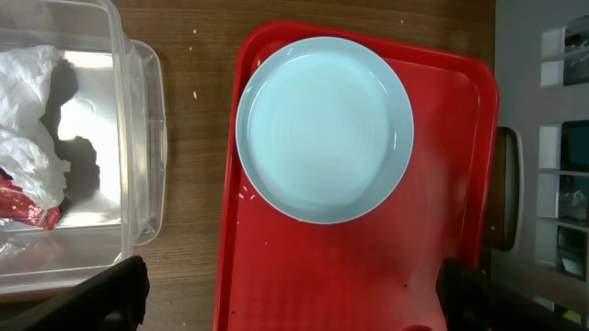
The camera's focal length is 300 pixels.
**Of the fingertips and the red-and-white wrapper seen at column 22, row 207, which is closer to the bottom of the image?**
the fingertips

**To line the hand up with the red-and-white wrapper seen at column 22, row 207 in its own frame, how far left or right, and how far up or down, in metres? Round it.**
0.23 m to the left / 0.07 m down

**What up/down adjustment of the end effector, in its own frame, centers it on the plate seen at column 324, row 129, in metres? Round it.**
0.03 m down

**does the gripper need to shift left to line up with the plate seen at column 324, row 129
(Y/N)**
N

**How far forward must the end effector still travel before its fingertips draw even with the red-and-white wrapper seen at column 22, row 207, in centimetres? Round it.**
about 14 cm

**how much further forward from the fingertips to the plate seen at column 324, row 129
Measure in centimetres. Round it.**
about 23 cm

